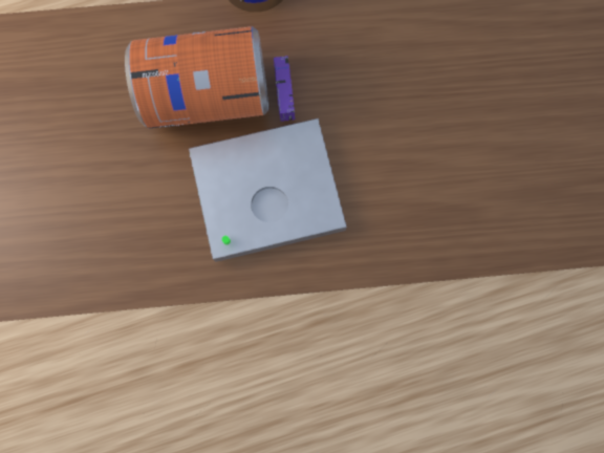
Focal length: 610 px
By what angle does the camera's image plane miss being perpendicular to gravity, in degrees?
13
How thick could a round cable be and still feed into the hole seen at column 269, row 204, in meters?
0.03
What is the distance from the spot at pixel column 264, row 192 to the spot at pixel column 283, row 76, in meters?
0.11
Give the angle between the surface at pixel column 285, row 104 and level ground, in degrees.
0
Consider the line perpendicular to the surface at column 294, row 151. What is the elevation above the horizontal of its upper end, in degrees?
90
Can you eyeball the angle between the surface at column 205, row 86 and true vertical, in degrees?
52
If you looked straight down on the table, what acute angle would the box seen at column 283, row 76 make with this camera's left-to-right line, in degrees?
84
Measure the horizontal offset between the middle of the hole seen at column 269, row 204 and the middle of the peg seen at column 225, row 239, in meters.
0.05
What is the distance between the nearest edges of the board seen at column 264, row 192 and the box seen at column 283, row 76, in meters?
0.01
